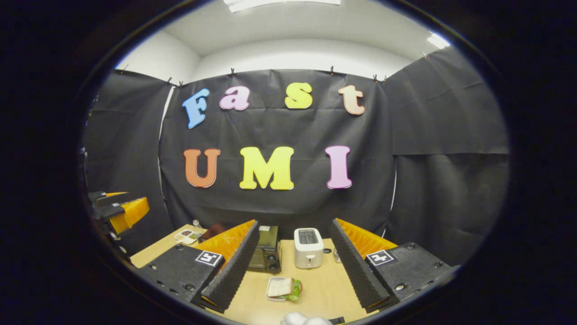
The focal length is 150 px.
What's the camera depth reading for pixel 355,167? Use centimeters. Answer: roughly 89.8 cm
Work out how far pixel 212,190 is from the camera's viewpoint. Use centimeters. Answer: roughly 88.5 cm
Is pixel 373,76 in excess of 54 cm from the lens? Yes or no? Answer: yes
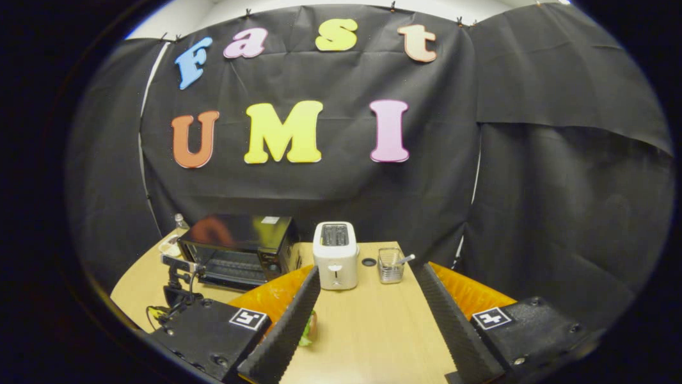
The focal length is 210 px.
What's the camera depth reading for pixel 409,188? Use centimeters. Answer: roughly 87.2 cm
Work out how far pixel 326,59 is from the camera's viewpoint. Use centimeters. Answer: roughly 75.8 cm
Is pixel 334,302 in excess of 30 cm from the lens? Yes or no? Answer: yes
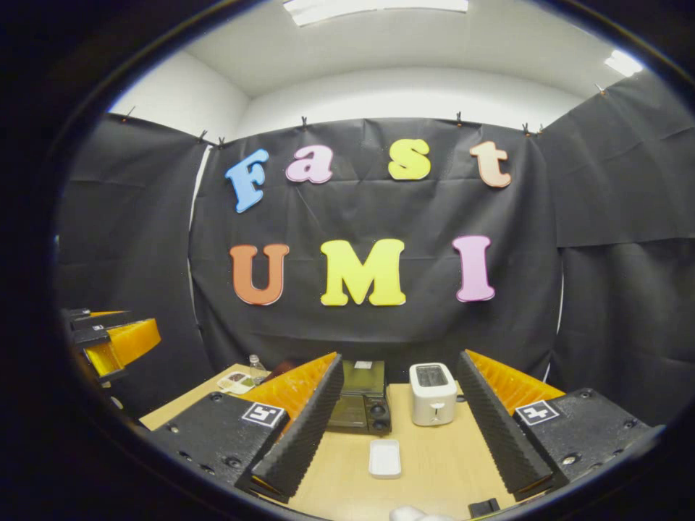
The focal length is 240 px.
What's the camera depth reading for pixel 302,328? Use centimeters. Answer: roughly 96.5 cm
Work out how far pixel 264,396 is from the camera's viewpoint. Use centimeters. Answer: roughly 8.9 cm
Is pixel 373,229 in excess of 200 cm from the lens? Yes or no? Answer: no
